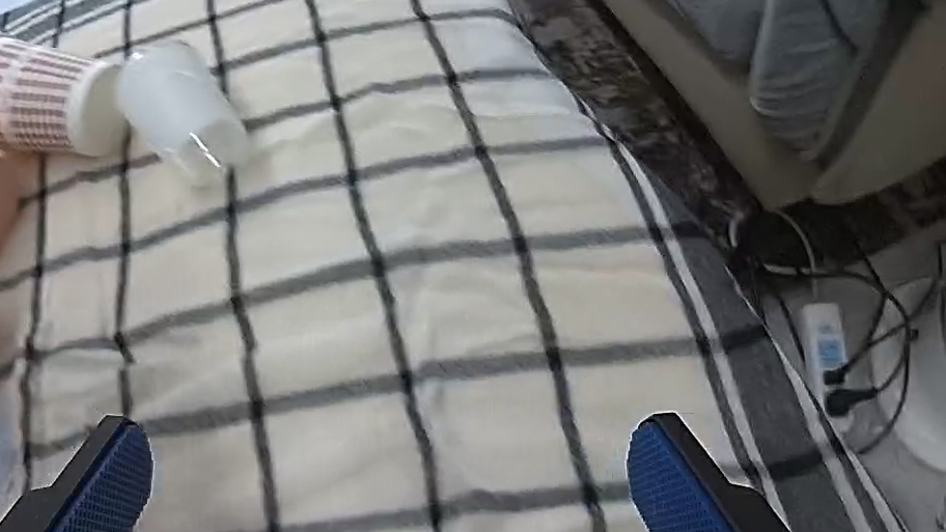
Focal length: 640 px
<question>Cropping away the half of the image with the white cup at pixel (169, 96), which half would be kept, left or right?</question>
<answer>right</answer>
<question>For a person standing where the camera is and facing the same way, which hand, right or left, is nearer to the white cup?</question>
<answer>left</answer>
